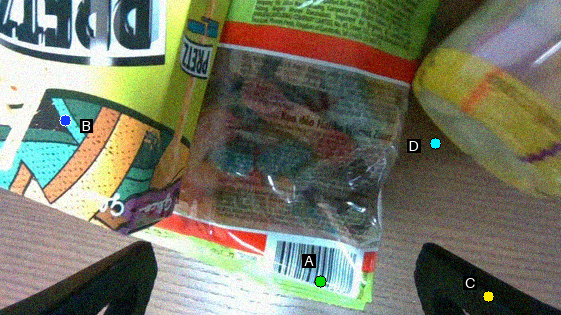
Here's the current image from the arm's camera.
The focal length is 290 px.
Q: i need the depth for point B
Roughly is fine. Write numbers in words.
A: eight centimetres
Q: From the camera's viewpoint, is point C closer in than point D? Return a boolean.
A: true
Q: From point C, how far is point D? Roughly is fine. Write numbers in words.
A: seven centimetres
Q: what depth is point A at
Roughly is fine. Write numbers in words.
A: eleven centimetres
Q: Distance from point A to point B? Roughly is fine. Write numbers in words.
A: ten centimetres
